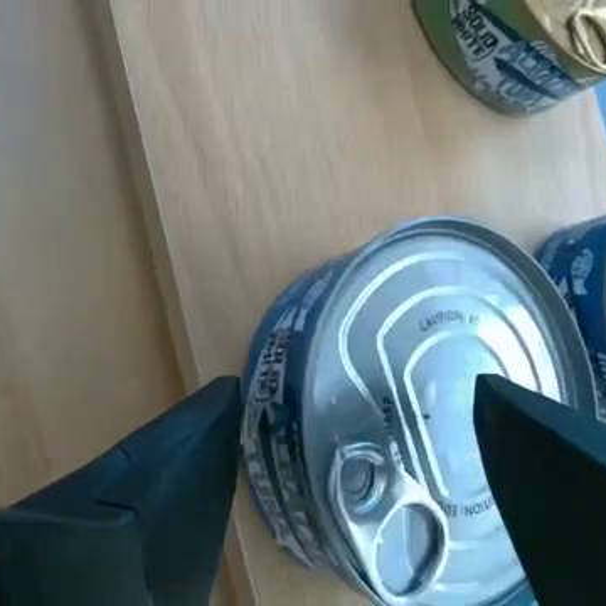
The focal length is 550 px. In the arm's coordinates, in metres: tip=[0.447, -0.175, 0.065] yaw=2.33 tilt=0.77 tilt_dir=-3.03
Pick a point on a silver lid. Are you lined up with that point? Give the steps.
Silver lid: pixel (419, 388)
Spot straight below the gripper: (366, 396)
Offset right in the image ≈ 0.010 m
Offset up in the image ≈ 0.002 m
Image right, in the arm's axes = (cos(yaw), sin(yaw)) = (cos(2.33), sin(2.33)) = (-0.688, 0.725)
Image up, in the arm's axes = (-sin(yaw), cos(yaw)) = (-0.725, -0.688)
Move = offset right · image right + offset up · image up = 0.010 · (-0.688, 0.725) + 0.002 · (-0.725, -0.688) = (-0.008, 0.006) m
Target = tip + move = (0.447, -0.175) + (-0.008, 0.006) = (0.439, -0.169) m
Distance to move = √((-0.008)² + 0.006²) = 0.010 m
Lined up (within 0.02 m)? 0.010 < 0.02, so yes
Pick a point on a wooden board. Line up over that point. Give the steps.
Wooden board: pixel (320, 152)
Spot straight below the gripper: (366, 396)
Offset right in the image ≈ 0.004 m
Offset up in the image ≈ 0.067 m
Image right, in the arm's axes = (cos(yaw), sin(yaw)) = (cos(2.33), sin(2.33)) = (-0.688, 0.725)
Image up, in the arm's axes = (-sin(yaw), cos(yaw)) = (-0.725, -0.688)
Move = offset right · image right + offset up · image up = 0.004 · (-0.688, 0.725) + 0.067 · (-0.725, -0.688) = (-0.051, -0.043) m
Target = tip + move = (0.447, -0.175) + (-0.051, -0.043) = (0.396, -0.218) m
Distance to move = √((-0.051)² + (-0.043)²) = 0.067 m
Lined up before moving (within 0.02 m)? 0.067 ≥ 0.02, so no
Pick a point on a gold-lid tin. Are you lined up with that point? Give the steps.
Gold-lid tin: pixel (531, 41)
Spot straight below the gripper: (366, 396)
Offset right in the image ≈ 0.060 m
Offset up in the image ≈ 0.105 m
Image right, in the arm's axes = (cos(yaw), sin(yaw)) = (cos(2.33), sin(2.33)) = (-0.688, 0.725)
Image up, in the arm's axes = (-sin(yaw), cos(yaw)) = (-0.725, -0.688)
Move = offset right · image right + offset up · image up = 0.060 · (-0.688, 0.725) + 0.105 · (-0.725, -0.688) = (-0.117, -0.029) m
Target = tip + move = (0.447, -0.175) + (-0.117, -0.029) = (0.330, -0.204) m
Distance to move = √((-0.117)² + (-0.029)²) = 0.121 m
Lined up (within 0.02 m)? 0.121 ≥ 0.02, so no
